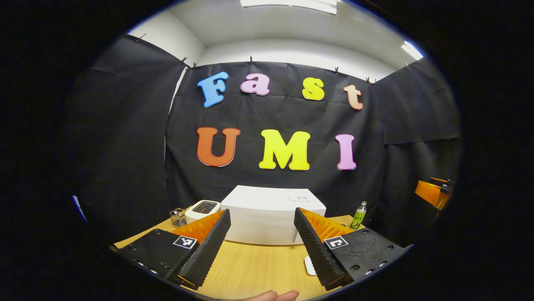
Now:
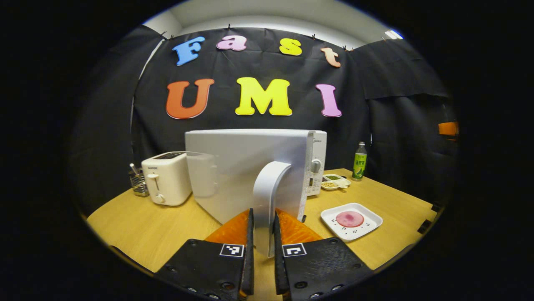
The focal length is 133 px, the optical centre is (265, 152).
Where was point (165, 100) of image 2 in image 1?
[196, 145]
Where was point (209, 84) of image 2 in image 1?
[236, 134]
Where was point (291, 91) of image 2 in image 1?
[311, 144]
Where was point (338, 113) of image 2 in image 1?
[353, 166]
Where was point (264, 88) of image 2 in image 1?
[286, 142]
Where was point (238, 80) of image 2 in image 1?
[262, 132]
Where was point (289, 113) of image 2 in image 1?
[307, 167]
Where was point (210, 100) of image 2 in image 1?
[237, 152]
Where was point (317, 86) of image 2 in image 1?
[336, 137]
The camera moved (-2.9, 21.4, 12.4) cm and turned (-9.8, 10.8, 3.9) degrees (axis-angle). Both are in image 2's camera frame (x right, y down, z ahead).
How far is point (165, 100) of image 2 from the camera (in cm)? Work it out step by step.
Match in image 1: (196, 145)
Lens distortion: too large to triangulate
Depth by eye ≈ 59.2 cm
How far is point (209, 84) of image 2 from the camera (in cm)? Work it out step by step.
Match in image 1: (236, 134)
Lens distortion: too large to triangulate
Depth by eye ≈ 65.9 cm
